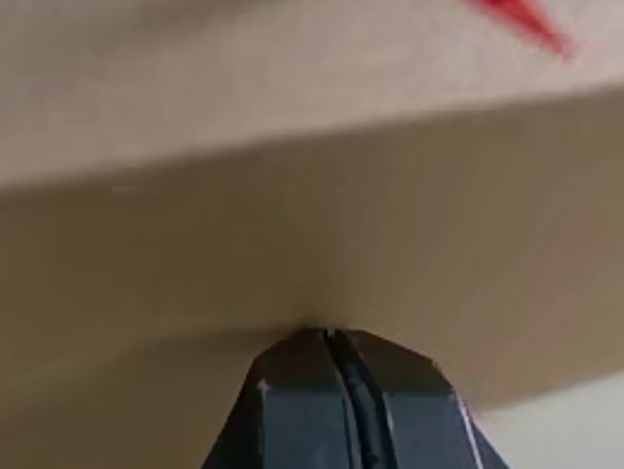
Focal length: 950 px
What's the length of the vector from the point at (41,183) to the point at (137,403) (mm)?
31
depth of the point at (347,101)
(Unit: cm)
8.0
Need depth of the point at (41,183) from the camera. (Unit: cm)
7.0
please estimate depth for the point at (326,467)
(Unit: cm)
6.6
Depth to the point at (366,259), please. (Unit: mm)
91
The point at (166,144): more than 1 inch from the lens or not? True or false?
true
